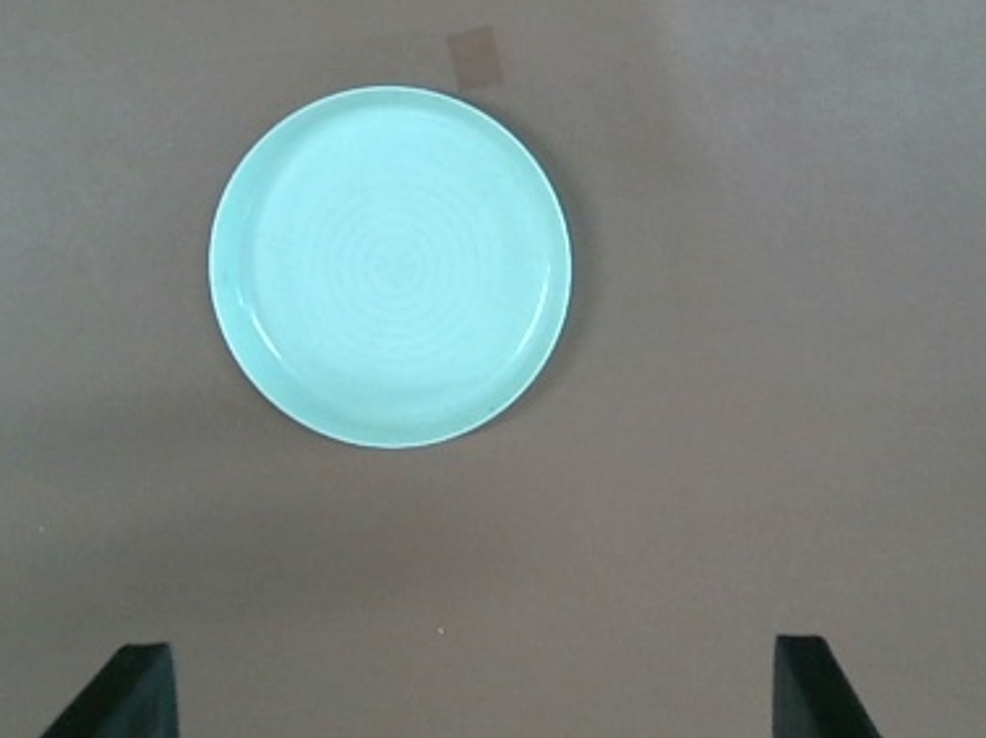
sideways move needed to align with the green plate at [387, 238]?
(A) right 7.2 centimetres
(B) left 7.2 centimetres
=> (B)
Depth to the green plate, please.
(A) 80.7 centimetres
(B) 52.8 centimetres
=> (B)
